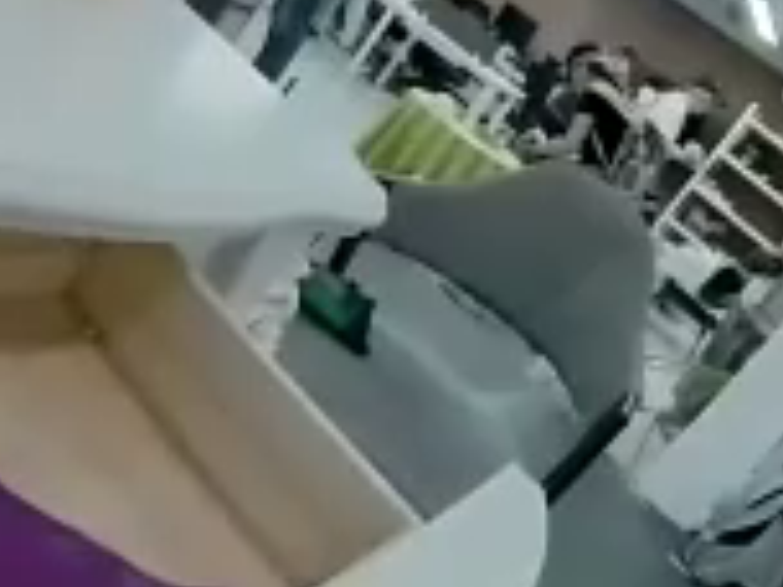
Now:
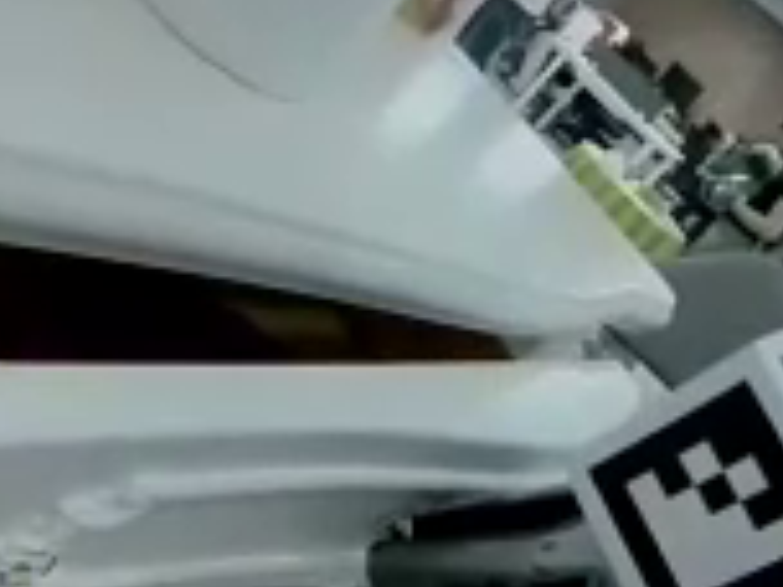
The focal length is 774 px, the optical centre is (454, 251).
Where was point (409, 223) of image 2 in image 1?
out of view
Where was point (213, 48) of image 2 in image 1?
out of view
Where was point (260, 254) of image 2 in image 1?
out of view
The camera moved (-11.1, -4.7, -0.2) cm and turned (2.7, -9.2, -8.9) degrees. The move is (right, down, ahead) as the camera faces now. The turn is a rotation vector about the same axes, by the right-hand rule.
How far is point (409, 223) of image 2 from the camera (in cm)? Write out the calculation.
In image 1: out of view, so can't triangulate
Depth: about 30.7 cm
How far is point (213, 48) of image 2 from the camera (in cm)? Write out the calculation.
In image 1: out of view, so can't triangulate
Depth: about 27.6 cm
